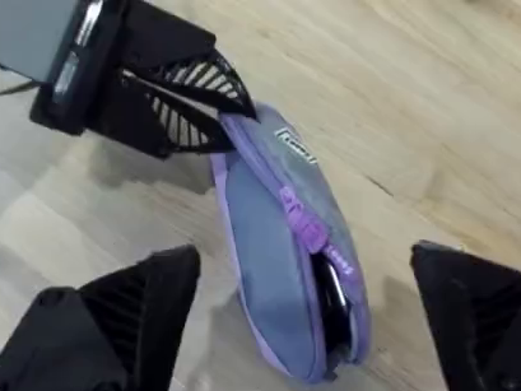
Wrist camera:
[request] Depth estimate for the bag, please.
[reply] roughly 31 centimetres
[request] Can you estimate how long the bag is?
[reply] roughly 18 centimetres
